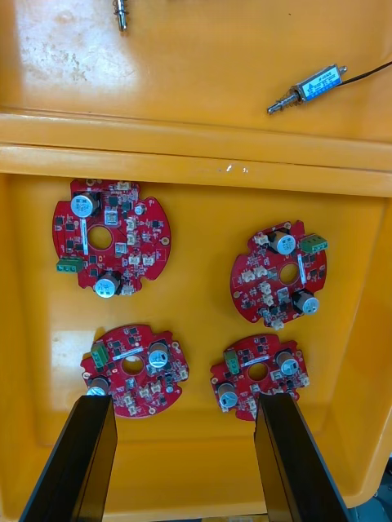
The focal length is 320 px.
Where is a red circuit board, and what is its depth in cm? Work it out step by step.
Position in the image: (249, 299)
Edge pixels: (245, 318), (299, 245)
Apparent size = sqrt((299 - 245)^2 + (318 - 245)^2) = 91 px
True size ≈ 7.6 cm
Depth = focal length * true size / apparent size = 320 * 7.6 / 91 = 26.7 cm
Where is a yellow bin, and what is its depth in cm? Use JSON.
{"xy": [187, 103], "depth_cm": 22.6}
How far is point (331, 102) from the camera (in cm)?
23.7
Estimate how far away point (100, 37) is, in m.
0.207
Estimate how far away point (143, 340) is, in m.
0.281
